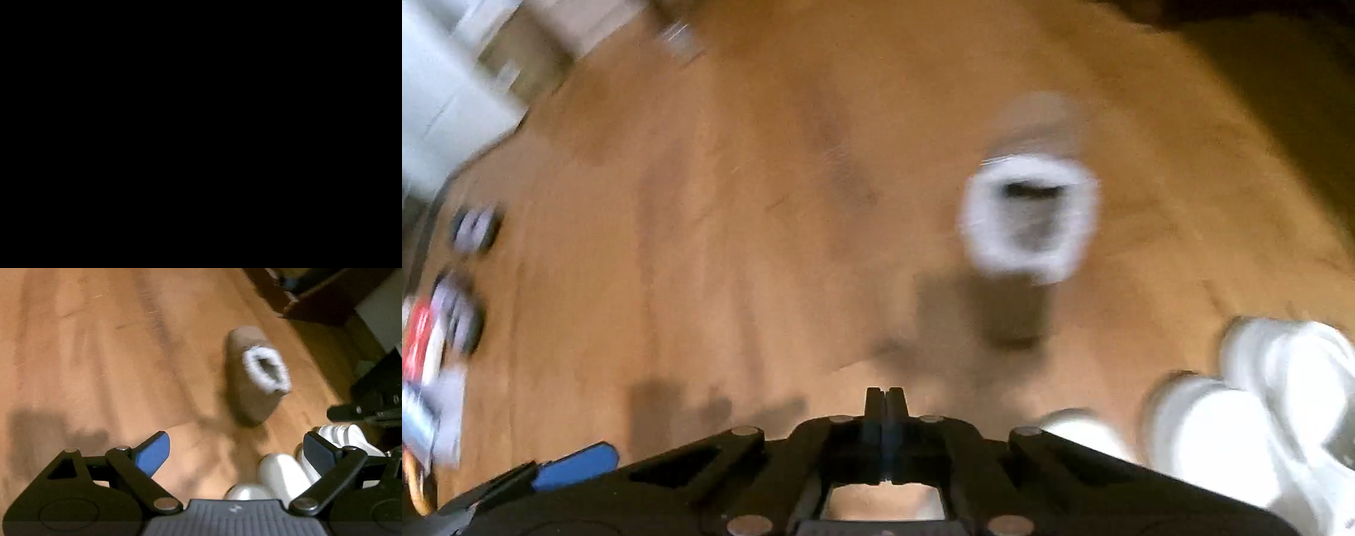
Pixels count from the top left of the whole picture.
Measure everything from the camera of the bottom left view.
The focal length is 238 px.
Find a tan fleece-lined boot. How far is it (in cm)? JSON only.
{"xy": [257, 377], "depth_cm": 39.0}
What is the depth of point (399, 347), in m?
0.58
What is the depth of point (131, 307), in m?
0.42
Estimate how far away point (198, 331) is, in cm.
49.4
